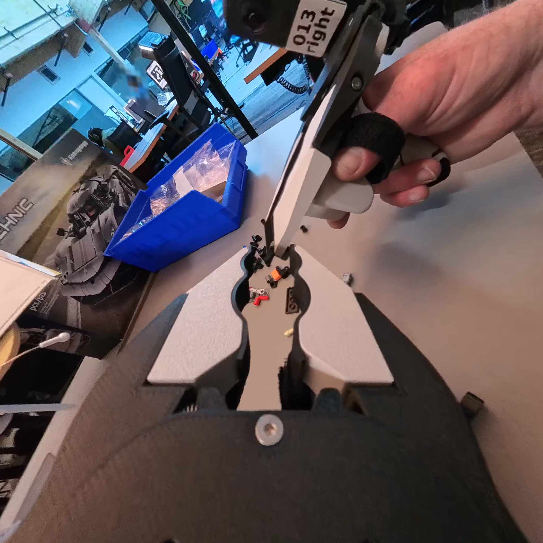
[INFO] the blue bin at pixel (182,211) camera distance: 14 inches
[INFO] which nearer the spot at pixel (17,27) or the grey table at pixel (440,293): the grey table at pixel (440,293)
[INFO] the grey table at pixel (440,293) to the blue bin at pixel (182,211) straight line: 14 inches
[INFO] the spot at pixel (390,146) depth from viewpoint: 5 inches
[INFO] lens-to-spot at pixel (147,1) distance: 196 inches
[INFO] the spot at pixel (471,161) range from camera: 8 inches
[INFO] the spot at pixel (202,19) depth estimate: 175 inches
